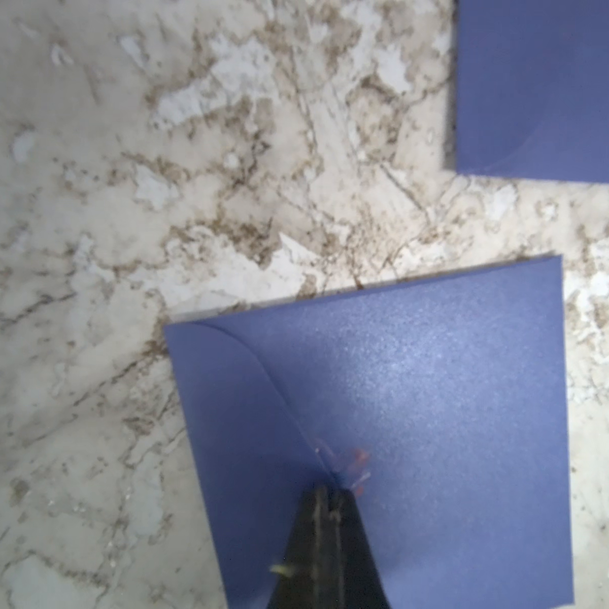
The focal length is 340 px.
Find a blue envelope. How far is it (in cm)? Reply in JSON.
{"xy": [394, 392], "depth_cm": 9.1}
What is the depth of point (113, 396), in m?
0.085
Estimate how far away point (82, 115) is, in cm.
7.6
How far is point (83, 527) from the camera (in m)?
0.088
